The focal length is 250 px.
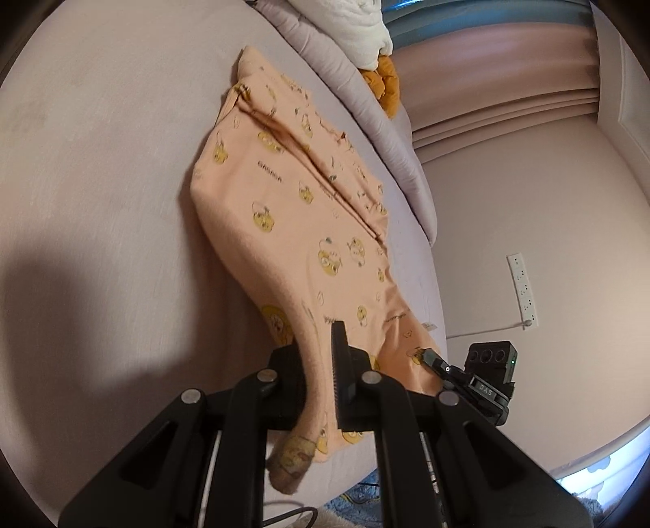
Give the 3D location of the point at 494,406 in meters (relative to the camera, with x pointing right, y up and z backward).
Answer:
(0.208, -0.177, -0.220)

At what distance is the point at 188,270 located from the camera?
0.133 m

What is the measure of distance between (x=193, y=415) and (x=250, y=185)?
179 millimetres

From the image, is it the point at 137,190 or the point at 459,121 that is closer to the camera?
the point at 137,190

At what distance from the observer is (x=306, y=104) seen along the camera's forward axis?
0.330 meters

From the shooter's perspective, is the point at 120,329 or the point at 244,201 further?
the point at 244,201

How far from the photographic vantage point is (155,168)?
125 mm

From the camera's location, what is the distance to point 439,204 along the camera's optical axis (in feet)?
4.787

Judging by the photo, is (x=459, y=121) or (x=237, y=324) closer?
(x=237, y=324)

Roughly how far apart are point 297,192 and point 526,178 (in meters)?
1.645

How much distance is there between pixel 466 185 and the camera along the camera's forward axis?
1381 mm

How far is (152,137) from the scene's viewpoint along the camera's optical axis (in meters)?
0.124

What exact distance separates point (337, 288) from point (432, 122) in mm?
1562

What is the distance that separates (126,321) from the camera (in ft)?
0.303

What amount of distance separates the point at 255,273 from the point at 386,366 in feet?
0.764

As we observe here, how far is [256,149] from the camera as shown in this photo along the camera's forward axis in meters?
0.212

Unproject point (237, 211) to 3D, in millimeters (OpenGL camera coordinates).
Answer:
(-66, 39, -174)
